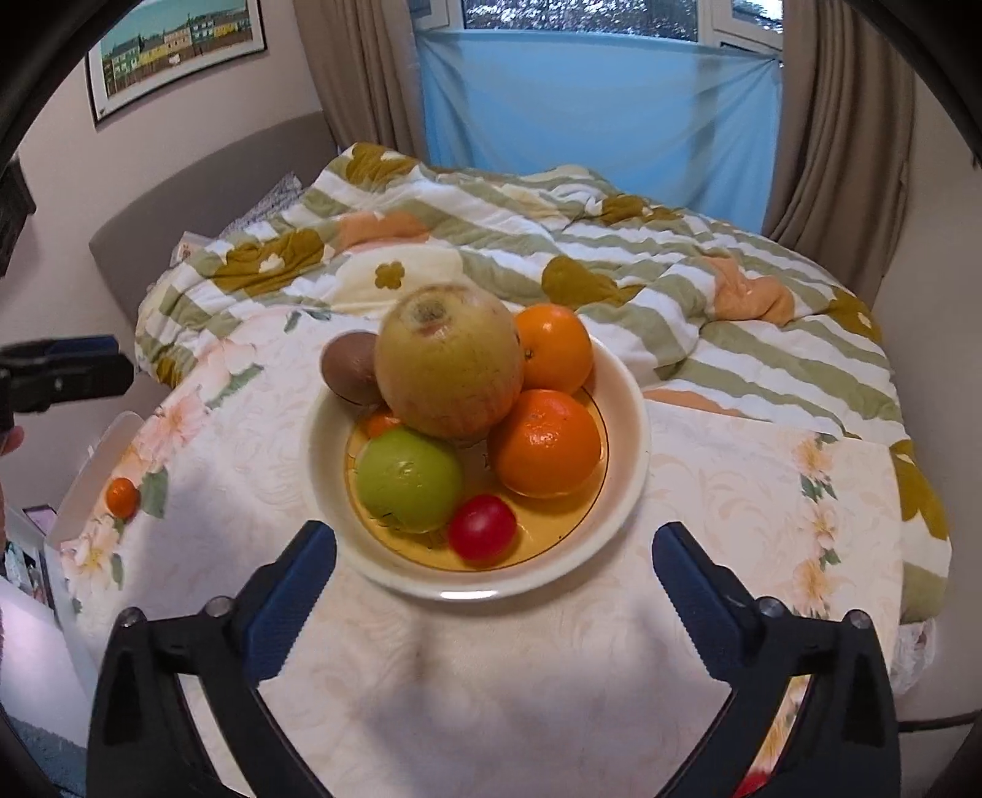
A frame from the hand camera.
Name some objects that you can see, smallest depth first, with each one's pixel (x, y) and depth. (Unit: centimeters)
red radish: [485, 526]; 17.1 cm
orange fruit: [548, 445]; 17.6 cm
brown kiwi: [347, 363]; 19.7 cm
orange fruit: [557, 347]; 21.1 cm
small orange tomato: [382, 420]; 21.2 cm
white bowl: [617, 395]; 21.9 cm
striped floral duvet: [706, 313]; 57.4 cm

